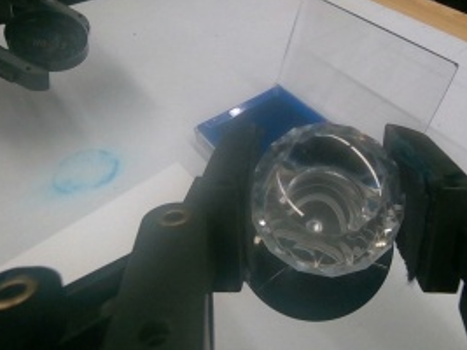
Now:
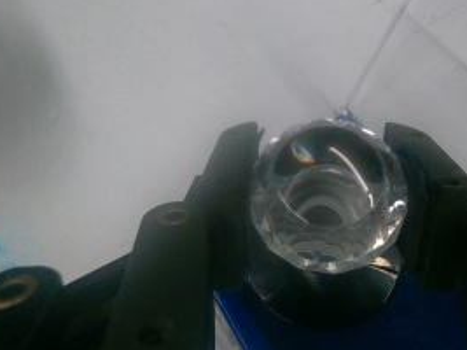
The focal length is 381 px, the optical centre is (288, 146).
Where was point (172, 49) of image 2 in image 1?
[189, 77]
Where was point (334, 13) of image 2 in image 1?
[273, 57]
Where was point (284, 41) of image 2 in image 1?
[247, 70]
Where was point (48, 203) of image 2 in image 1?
[131, 138]
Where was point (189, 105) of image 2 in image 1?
[200, 98]
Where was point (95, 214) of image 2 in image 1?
[156, 140]
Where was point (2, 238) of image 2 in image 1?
[109, 153]
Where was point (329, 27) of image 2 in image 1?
[271, 63]
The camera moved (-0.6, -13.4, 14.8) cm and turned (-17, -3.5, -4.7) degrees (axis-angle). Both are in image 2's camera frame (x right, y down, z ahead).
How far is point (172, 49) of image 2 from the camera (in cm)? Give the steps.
In image 1: (189, 77)
Lens distortion: small
With the camera's turn undone = (189, 77) rotated by (17, 3.5, 4.7) degrees = (216, -56)
Disparity in y = -56 - 49 = -105 px
Pixels from centre = -56 - 146 = -202 px
Depth = (focal length * move down - pixels from centre * move ahead) / disparity = (381 * (-13.4) - (-202) * 14.8) / (-105) = (-5105.4 - (-2989.6)) / (-105) = -2115.8 / (-105) = 20.2 cm
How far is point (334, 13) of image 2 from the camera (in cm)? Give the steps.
In image 1: (273, 57)
Lens distortion: small
With the camera's turn undone = (273, 57) rotated by (17, 3.5, 4.7) degrees = (309, -75)
Disparity in y = -75 - 13 = -88 px
Pixels from centre = -75 - 146 = -221 px
Depth = (focal length * move down - pixels from centre * move ahead) / disparity = (381 * (-13.4) - (-221) * 14.8) / (-88) = (-5105.4 - (-3270.8)) / (-88) = -1834.6 / (-88) = 20.8 cm
